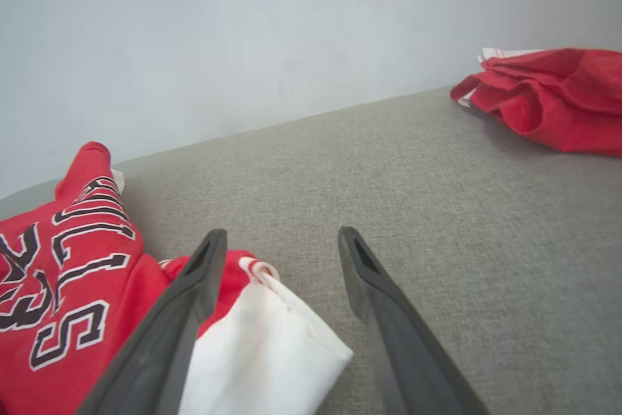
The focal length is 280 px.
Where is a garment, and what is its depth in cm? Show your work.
Position in the image: (575, 97)
Endpoints: (554, 148), (560, 50)
Apparent size = sqrt((560 - 554)^2 + (148 - 50)^2) = 98 px
Real size ≈ 6.2 cm
Depth = focal length * real size / apparent size = 280 * 6.2 / 98 = 17.7 cm
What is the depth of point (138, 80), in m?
0.496
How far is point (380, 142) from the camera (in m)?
0.250
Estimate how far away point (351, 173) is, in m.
0.222
